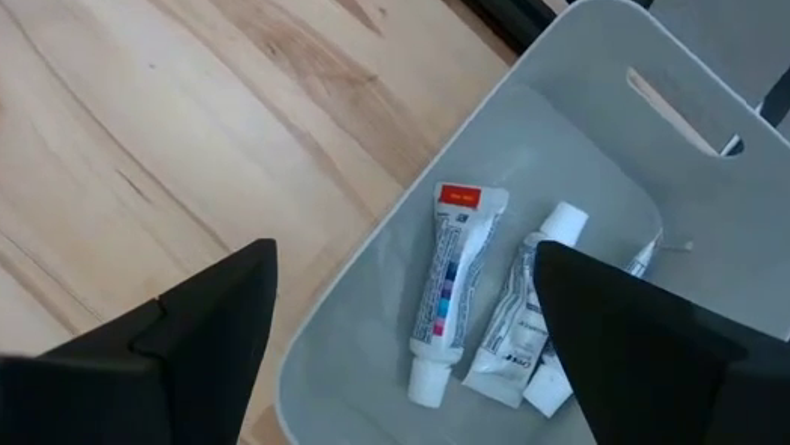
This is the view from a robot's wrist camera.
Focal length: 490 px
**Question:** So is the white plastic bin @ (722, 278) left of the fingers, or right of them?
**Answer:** right

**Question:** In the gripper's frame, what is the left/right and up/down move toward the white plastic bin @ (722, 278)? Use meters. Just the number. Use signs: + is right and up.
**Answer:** (0.148, -0.061)

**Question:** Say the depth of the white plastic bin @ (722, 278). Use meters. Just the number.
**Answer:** 0.212

